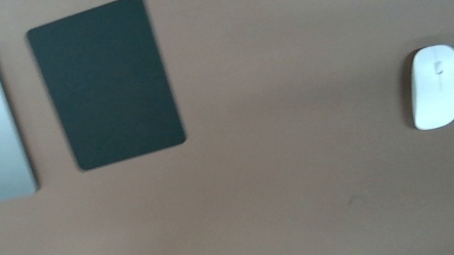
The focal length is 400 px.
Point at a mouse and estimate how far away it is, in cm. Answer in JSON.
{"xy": [437, 85], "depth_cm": 51.1}
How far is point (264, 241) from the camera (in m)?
0.608
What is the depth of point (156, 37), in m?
0.517
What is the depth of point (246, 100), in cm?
54.2
